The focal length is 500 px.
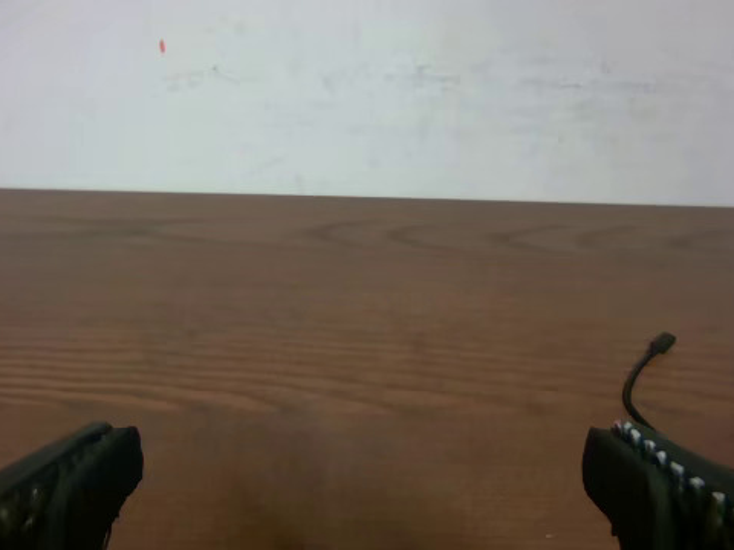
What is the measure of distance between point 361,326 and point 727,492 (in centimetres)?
33.2

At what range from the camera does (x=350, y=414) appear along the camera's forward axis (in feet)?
1.030

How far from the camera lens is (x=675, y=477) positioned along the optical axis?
71 millimetres

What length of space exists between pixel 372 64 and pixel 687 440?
17.85 inches

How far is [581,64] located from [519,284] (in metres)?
0.276

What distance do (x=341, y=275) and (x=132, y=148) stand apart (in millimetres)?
317

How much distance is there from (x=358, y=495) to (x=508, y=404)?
12.0cm

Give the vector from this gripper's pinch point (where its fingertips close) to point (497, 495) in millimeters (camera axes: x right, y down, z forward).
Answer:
(72, 86, 173)

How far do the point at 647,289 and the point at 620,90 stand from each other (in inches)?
9.76

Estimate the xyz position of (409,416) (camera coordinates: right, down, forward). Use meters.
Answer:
(0.027, 0.090, 0.314)

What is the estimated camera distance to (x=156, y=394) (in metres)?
0.322

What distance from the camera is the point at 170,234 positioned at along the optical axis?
51.5 cm

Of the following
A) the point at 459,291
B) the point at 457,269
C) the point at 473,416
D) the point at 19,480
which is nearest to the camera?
the point at 19,480

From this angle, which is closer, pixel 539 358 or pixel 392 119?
pixel 539 358

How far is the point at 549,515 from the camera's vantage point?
0.259 metres

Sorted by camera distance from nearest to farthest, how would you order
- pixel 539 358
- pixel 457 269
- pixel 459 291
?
1. pixel 539 358
2. pixel 459 291
3. pixel 457 269

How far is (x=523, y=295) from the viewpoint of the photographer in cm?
43.8

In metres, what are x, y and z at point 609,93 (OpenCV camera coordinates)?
(0.276, -0.206, 0.563)

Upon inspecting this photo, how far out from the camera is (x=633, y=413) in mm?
322

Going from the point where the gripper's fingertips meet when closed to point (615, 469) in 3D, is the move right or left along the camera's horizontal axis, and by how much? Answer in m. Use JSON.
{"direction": "right", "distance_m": 0.043}

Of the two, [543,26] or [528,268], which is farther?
[543,26]

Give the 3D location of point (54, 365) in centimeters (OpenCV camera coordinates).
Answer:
(-21.7, 6.3, 34.1)

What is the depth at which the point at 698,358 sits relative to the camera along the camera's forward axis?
14.76 inches

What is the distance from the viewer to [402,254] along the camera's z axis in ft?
1.629

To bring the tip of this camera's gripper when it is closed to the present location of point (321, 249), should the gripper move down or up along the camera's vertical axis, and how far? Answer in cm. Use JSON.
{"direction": "up", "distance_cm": 5.9}

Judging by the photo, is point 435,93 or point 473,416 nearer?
point 473,416

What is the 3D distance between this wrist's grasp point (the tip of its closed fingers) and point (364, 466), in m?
0.201
